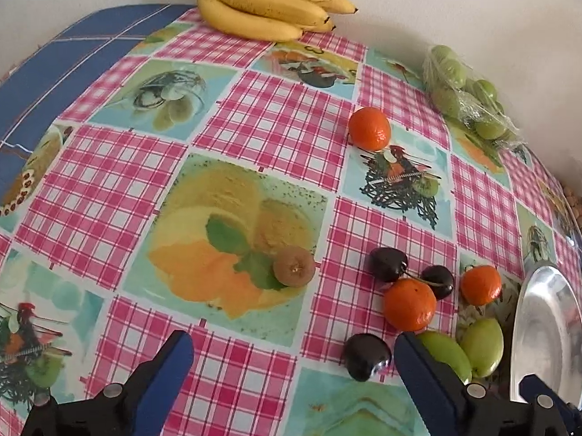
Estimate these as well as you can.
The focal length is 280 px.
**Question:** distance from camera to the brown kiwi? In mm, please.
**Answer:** 159

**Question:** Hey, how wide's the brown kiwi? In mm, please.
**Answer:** 25

